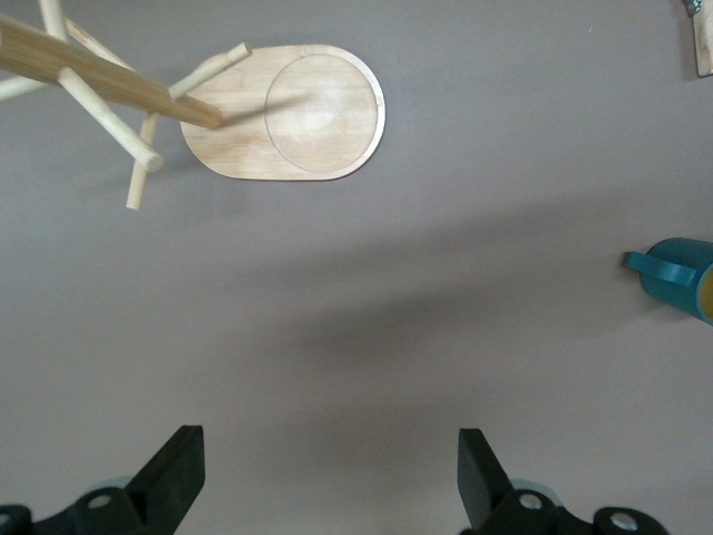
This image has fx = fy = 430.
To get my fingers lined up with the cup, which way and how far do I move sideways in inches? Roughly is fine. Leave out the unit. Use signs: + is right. +13
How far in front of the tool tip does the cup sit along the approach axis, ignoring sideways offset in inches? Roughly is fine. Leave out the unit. 11
